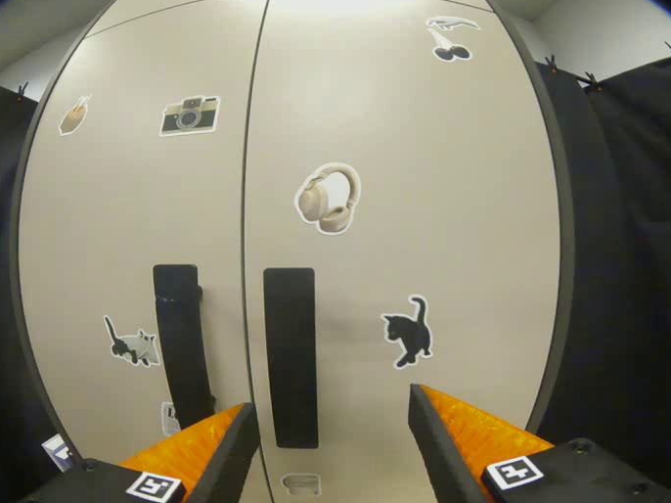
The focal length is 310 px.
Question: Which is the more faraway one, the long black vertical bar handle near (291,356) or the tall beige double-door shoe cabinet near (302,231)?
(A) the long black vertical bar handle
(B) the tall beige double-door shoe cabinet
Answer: (B)

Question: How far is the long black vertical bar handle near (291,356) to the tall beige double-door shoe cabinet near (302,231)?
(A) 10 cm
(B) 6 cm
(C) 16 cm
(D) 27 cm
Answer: (A)

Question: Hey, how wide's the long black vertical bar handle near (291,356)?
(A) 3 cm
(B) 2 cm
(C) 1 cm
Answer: (A)

